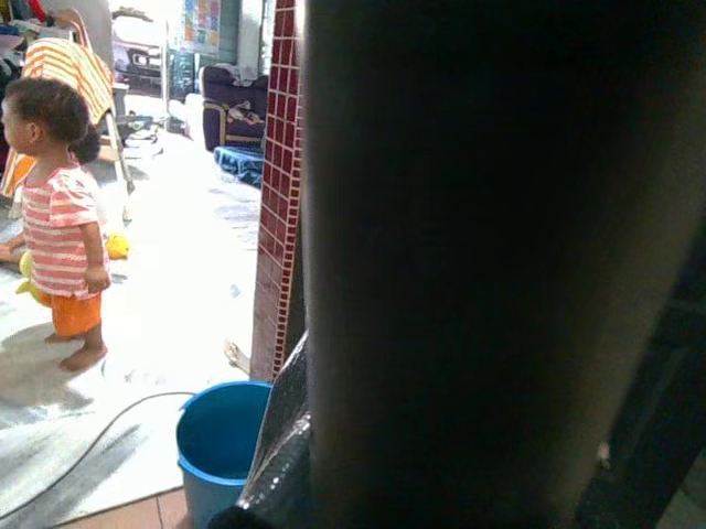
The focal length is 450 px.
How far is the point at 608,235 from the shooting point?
57 mm

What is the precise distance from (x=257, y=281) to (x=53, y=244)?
1.766 ft

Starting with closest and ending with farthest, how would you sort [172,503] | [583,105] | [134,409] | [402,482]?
[583,105]
[402,482]
[172,503]
[134,409]

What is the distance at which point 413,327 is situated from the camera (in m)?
0.065

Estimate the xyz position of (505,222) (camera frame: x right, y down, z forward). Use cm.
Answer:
(1.9, -0.4, 5.7)

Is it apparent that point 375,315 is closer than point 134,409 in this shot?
Yes

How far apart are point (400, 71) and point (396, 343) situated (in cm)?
3.7

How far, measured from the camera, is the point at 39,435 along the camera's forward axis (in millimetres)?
1101

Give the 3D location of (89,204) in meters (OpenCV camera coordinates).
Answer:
(-0.667, -0.133, 1.137)

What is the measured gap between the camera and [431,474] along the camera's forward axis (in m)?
0.074

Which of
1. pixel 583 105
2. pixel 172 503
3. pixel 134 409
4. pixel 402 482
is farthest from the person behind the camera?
pixel 134 409

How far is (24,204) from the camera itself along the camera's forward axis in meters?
1.122

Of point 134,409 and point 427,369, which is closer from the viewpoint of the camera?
point 427,369

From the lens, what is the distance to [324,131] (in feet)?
0.199

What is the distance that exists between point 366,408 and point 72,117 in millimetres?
1298

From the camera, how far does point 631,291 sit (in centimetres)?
6.1

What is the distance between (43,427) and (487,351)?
139.1 cm

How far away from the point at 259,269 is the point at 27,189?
0.617 m

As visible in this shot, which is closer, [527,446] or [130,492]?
[527,446]

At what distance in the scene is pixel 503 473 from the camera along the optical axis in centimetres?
7.3

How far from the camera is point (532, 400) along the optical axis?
6.7cm

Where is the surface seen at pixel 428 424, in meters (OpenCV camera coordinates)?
(0.012, 0.026, 0.070)
